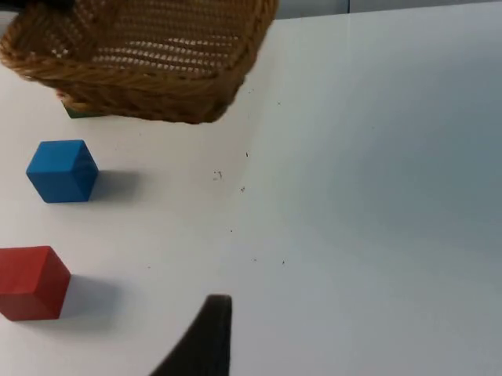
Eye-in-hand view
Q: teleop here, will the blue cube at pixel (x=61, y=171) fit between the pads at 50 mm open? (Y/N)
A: N
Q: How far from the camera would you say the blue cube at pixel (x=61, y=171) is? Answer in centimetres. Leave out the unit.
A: 50.4
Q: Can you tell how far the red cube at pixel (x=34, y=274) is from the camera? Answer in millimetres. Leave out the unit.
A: 420
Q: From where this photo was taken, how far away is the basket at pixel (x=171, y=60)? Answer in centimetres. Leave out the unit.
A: 42.0
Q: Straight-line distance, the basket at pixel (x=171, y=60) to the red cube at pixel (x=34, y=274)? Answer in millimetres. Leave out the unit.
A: 222
